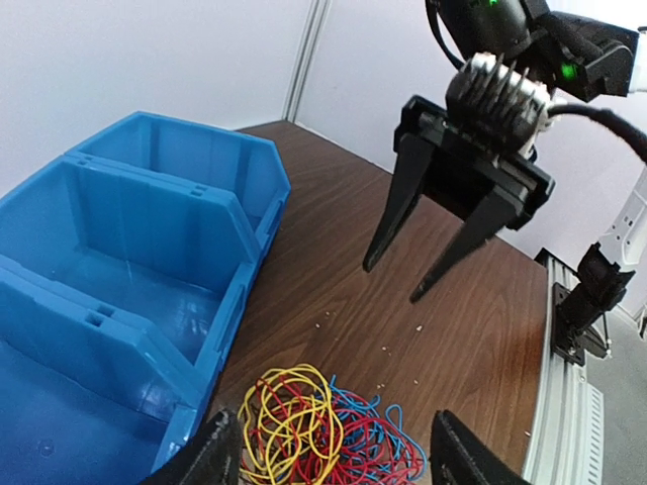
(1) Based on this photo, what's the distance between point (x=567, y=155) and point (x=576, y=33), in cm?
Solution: 49.2 cm
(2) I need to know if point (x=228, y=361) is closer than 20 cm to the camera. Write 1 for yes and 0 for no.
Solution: 0
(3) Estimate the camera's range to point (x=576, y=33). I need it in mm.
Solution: 162 mm
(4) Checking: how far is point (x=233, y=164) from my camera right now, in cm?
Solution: 41.8 cm
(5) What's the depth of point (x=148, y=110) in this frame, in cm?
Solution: 50.6 cm
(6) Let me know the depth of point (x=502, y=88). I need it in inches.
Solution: 3.9 in
